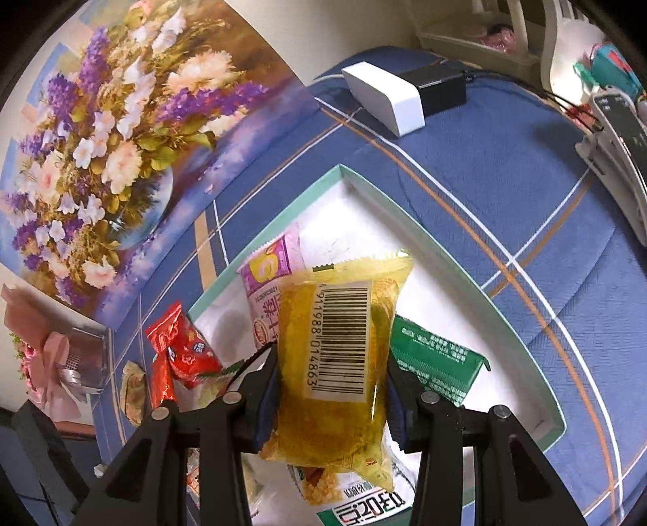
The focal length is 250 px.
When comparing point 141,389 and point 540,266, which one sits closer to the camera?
point 540,266

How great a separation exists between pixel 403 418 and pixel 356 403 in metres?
0.021

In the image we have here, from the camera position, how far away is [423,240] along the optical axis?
0.458 feet

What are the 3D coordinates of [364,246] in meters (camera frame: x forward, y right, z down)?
(0.180, 0.027, -0.028)

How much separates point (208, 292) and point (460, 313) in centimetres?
20.5

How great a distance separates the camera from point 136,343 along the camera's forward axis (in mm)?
332

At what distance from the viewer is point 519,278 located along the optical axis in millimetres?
123

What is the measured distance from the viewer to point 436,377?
0.108m

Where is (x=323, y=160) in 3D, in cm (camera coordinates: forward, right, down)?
(23.0, -0.4, -12.7)

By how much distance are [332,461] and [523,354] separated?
0.104 metres

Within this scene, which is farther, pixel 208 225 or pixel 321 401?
pixel 208 225

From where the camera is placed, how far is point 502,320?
10.0cm

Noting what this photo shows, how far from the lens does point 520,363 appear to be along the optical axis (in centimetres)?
9.8

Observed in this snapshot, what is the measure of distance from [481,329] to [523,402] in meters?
0.055

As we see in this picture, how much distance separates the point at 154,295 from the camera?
32.9 centimetres

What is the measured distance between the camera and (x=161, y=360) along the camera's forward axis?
0.593ft

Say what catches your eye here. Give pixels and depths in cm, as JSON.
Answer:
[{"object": "green packet", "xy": [437, 360], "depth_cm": 11.1}, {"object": "white box", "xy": [384, 97], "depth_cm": 16.0}, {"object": "barcode label", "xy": [340, 364], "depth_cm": 8.9}]

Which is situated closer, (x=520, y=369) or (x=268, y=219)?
(x=520, y=369)
